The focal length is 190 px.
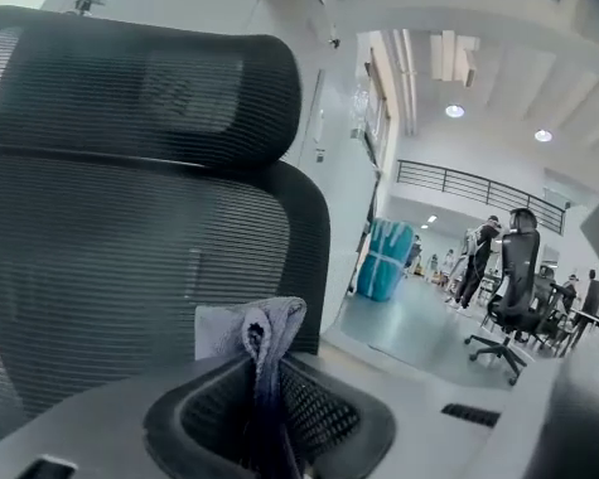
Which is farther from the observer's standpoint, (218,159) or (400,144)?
(400,144)

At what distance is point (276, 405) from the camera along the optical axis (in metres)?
0.084

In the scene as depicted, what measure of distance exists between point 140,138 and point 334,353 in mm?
1347

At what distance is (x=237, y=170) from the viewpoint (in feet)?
0.512

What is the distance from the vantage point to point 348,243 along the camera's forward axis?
42.19 inches

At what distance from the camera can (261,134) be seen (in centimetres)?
14.2

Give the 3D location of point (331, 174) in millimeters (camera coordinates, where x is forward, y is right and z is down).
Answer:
(745, 126, -252)

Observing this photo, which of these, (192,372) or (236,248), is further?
(236,248)

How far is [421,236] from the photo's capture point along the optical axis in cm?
614.3

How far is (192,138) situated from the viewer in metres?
0.126

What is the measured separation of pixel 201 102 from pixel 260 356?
17.9 centimetres

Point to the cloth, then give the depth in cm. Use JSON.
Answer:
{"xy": [265, 324], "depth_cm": 9.3}

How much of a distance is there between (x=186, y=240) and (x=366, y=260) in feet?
7.579

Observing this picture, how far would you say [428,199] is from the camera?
5.879 m

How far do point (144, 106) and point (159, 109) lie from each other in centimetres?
1.2

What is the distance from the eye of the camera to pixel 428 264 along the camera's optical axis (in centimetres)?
595.1

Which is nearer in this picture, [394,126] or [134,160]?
[134,160]

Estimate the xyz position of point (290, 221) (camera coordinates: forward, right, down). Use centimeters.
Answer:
(21.1, -0.9, -2.0)
